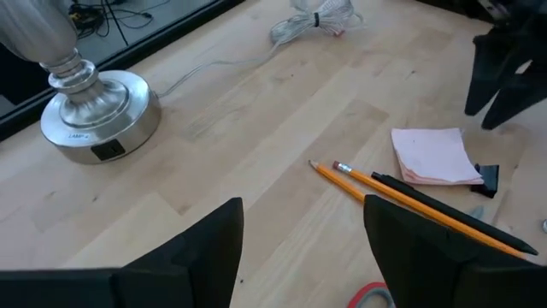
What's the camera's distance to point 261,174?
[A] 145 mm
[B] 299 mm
[B] 299 mm
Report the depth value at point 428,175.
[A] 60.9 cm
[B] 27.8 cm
[B] 27.8 cm
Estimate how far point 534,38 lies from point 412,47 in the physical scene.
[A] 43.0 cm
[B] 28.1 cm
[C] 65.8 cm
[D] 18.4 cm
[D] 18.4 cm
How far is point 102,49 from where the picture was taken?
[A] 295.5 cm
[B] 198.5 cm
[B] 198.5 cm
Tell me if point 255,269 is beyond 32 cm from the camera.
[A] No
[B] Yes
[A] No
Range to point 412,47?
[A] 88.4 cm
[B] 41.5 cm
[B] 41.5 cm
